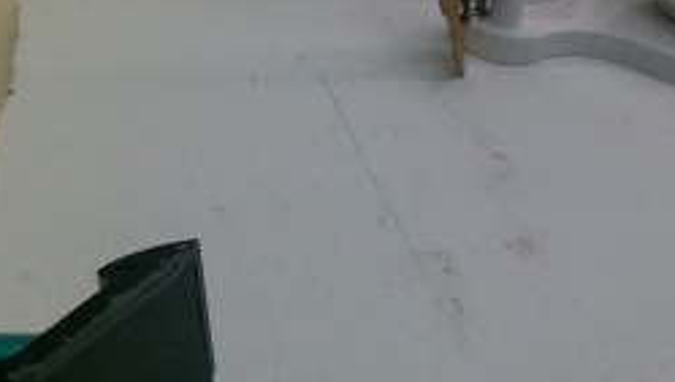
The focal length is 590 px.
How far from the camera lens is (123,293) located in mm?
74

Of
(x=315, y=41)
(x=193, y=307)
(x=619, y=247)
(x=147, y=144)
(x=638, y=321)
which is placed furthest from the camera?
(x=315, y=41)

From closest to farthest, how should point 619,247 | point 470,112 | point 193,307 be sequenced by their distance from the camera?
point 193,307
point 619,247
point 470,112

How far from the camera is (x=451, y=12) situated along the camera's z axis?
295 mm

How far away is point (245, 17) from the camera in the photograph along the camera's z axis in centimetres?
33.9

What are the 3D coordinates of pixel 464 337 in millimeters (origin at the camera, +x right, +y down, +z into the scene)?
(41, 47, 183)

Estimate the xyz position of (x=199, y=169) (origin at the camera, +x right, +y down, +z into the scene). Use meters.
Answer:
(-0.052, -0.008, 0.240)

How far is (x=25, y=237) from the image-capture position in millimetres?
210

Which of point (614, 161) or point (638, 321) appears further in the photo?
point (614, 161)

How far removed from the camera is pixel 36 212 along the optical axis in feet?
0.717

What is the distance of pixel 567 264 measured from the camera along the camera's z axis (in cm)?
20.9

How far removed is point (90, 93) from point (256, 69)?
0.237 feet

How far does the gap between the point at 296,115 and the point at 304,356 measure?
12.7 centimetres

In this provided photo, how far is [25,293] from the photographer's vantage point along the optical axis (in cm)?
19.2

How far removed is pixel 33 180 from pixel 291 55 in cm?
13.5

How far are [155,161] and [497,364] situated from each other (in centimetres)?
15.0

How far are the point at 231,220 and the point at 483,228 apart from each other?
0.307 feet

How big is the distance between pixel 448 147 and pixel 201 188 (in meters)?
0.105

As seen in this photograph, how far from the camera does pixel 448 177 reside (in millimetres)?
244

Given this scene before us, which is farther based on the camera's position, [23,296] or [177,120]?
[177,120]

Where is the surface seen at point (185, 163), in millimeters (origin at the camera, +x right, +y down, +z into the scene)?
(-57, -10, 241)

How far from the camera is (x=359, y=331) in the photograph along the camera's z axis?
18.4 cm

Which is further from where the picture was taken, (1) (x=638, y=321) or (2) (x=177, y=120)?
(2) (x=177, y=120)
